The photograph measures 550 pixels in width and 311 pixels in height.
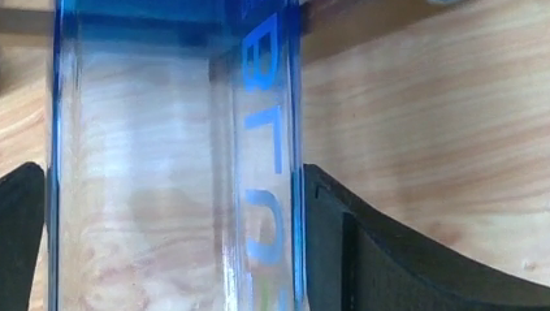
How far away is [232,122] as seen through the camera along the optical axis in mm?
156

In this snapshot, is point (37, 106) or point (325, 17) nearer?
point (325, 17)

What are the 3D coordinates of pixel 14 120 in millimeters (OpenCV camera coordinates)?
(-129, -17, 262)

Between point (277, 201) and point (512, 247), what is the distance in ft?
0.28

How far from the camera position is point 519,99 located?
0.19 metres

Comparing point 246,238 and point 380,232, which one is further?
point 246,238

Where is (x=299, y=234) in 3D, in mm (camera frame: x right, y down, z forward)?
(5, 19, 141)

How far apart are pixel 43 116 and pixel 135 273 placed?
135 mm

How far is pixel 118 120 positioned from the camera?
5.88 inches

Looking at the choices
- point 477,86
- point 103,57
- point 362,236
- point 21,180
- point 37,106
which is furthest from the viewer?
point 37,106

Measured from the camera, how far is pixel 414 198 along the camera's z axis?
0.646 ft

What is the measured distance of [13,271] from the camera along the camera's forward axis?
0.11 meters

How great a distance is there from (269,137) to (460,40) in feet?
0.27

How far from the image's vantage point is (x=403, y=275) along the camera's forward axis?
8.2 centimetres

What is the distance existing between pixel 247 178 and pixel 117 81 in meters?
0.04

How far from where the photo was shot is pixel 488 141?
0.19 m

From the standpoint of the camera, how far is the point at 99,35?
142 mm
